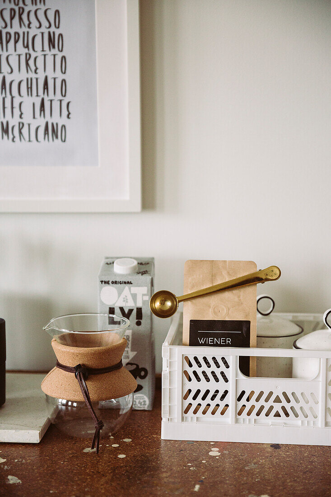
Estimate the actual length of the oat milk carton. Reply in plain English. 223 millimeters.
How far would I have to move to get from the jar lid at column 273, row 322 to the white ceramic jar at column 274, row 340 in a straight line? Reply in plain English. Close to 36 millimeters.
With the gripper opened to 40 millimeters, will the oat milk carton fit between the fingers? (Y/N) N
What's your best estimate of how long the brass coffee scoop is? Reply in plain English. around 186 millimeters
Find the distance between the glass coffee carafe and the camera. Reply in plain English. Roughly 826 millimeters from the viewpoint.
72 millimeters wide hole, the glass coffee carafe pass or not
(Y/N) N
